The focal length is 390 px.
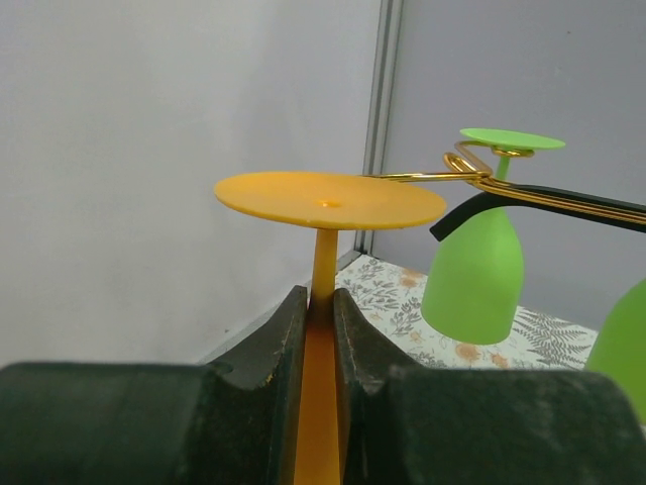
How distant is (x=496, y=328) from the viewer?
0.326 m

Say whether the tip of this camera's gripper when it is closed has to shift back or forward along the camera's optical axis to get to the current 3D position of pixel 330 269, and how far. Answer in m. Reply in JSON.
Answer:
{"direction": "back", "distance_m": 0.020}

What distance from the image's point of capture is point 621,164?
535mm

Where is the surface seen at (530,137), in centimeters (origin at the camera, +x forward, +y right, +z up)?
(29.5, 15.6, 8.3)

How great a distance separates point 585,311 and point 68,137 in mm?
714

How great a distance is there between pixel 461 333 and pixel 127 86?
337 millimetres

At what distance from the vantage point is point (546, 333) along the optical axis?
0.543 metres

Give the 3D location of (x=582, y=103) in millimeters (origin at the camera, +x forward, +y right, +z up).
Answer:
(535, 355, 199)

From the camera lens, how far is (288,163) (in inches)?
20.38

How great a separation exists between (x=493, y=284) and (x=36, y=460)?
322 mm

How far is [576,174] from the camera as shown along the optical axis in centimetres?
56.6

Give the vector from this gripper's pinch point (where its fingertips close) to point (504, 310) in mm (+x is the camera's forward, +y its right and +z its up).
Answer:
(171, 150, -33)

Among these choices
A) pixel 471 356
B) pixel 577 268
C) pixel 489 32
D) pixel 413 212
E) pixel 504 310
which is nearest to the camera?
pixel 413 212

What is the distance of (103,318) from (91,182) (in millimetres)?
123

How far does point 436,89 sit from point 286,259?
363 mm

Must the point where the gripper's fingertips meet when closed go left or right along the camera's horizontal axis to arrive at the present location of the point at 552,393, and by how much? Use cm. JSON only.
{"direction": "right", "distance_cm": 2.3}

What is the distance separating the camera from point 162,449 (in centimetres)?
3.1

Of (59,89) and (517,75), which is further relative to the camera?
(517,75)

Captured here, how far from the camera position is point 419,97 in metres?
0.647

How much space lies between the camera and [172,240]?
1.271 ft

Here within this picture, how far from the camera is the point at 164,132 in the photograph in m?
0.345

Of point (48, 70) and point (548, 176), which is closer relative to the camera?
point (48, 70)

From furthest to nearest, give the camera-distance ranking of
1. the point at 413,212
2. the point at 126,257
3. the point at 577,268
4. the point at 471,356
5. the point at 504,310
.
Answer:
the point at 577,268
the point at 471,356
the point at 126,257
the point at 504,310
the point at 413,212

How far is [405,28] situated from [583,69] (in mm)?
264

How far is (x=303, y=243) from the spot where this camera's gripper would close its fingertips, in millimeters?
466

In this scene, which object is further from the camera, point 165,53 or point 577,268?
point 577,268

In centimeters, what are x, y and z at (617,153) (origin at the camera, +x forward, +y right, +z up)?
(53.3, 40.1, 13.0)
